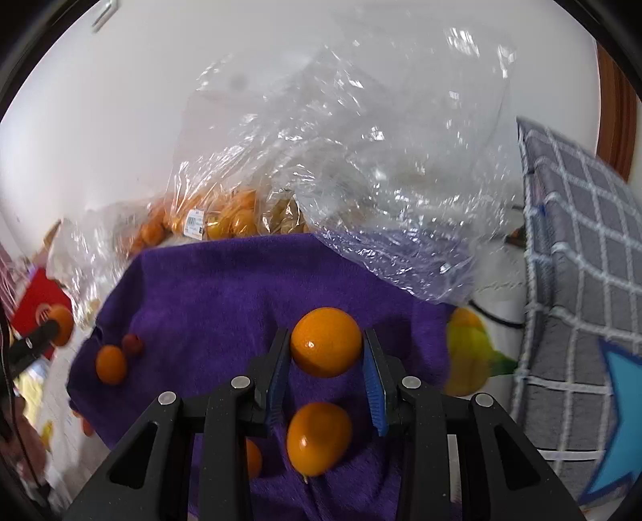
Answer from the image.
When the orange located at (326, 339) is moved to the purple towel located at (208, 306), does it go right or left in the photo?
left
Would the orange located at (326, 339) be too wide for fingers opened to 1 cm?
yes
For the purple towel located at (208, 306) to reach the orange located at (326, 339), which depth direction relative to the camera is needed: farther or closer?
closer
